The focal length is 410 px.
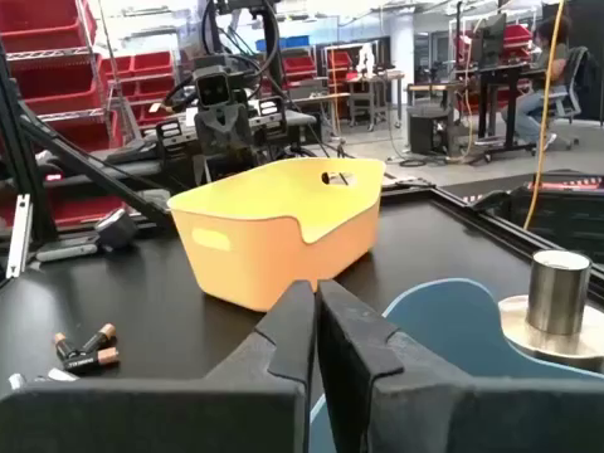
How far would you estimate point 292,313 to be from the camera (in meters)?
0.08

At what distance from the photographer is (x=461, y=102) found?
13.618ft

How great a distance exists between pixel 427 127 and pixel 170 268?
3993 millimetres

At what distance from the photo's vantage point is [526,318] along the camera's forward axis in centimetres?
38.6

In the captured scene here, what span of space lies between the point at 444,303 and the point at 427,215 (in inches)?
20.01

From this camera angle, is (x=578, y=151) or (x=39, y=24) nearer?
(x=39, y=24)

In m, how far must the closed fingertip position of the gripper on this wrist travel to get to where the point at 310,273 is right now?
0.35

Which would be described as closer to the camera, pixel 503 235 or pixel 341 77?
pixel 503 235

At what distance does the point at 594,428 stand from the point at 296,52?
15.448ft

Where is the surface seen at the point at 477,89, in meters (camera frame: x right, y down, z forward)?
(1.663, -1.303, 4.016)

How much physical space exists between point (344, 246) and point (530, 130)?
165.37 inches

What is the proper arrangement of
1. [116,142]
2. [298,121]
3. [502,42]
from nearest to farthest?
1. [298,121]
2. [116,142]
3. [502,42]

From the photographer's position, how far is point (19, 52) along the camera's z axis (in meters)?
1.92

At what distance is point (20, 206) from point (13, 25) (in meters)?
1.88

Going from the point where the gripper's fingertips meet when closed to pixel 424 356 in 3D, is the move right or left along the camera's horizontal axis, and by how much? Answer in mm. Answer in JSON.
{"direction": "right", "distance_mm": 18}

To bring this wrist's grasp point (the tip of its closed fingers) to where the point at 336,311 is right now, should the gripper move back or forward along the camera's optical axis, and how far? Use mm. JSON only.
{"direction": "back", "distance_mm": 26}

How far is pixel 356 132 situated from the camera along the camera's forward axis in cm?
487.0

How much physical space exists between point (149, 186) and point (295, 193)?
46.7cm

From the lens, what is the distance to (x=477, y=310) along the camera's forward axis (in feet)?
0.80

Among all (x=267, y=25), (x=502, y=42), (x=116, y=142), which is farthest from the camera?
(x=502, y=42)

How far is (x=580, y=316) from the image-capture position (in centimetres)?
36.3

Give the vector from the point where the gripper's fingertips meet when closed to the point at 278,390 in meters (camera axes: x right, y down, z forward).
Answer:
(-0.003, -0.005, -0.075)

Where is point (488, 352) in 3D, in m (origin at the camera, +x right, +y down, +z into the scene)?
(0.109, 0.074, 0.246)

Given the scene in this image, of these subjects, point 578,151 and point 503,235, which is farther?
point 578,151

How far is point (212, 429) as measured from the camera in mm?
34

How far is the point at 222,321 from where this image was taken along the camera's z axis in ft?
1.48

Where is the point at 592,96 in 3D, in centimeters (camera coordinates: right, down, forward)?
(266.2, -120.1, 395.6)
